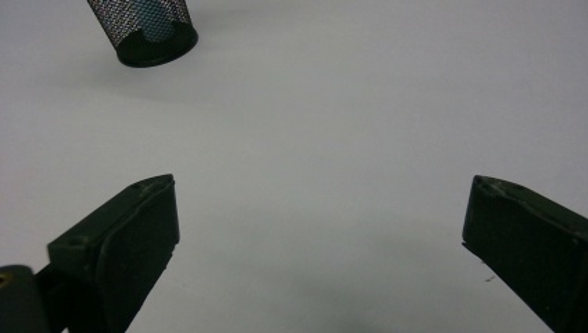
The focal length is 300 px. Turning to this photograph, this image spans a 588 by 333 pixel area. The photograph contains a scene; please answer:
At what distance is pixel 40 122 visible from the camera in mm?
245

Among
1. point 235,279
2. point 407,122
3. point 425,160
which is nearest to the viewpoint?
point 235,279

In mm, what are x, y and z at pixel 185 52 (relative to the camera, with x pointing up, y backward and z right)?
(112, -296, -107)

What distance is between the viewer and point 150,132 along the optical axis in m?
0.22

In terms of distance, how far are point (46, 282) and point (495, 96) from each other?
9.93 inches

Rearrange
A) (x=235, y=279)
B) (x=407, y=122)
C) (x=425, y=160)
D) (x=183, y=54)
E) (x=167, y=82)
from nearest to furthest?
(x=235, y=279) < (x=425, y=160) < (x=407, y=122) < (x=167, y=82) < (x=183, y=54)

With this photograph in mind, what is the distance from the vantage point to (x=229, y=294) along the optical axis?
0.456 feet

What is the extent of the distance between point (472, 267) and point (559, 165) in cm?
8.7

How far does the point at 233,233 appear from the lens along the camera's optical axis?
15.9 centimetres

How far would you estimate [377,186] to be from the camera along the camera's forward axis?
170 mm

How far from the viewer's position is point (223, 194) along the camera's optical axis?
6.97 inches

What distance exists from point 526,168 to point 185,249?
19.2cm

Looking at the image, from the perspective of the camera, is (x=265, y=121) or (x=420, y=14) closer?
(x=265, y=121)

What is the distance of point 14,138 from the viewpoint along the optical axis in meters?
0.23

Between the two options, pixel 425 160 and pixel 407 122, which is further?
pixel 407 122

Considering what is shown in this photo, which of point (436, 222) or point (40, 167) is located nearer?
point (436, 222)

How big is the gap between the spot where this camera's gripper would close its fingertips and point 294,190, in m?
0.06

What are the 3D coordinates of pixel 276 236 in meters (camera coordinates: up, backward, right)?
(-0.037, -0.156, -0.009)

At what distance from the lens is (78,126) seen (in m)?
0.24

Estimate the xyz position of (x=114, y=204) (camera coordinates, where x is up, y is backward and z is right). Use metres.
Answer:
(-0.009, -0.069, -0.041)

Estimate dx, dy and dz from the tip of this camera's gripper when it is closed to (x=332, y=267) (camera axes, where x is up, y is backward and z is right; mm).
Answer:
(-41, -30, 10)

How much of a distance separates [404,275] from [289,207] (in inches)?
2.61

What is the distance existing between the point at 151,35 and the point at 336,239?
0.25 meters

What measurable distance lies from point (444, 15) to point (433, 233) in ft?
0.80

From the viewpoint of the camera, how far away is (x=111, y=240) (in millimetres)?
59

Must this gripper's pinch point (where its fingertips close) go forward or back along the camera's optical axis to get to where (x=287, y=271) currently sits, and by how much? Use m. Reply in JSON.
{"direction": "forward", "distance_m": 0.031}

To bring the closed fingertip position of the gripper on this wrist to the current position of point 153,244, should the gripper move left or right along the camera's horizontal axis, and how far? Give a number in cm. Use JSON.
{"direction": "left", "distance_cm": 4.3}
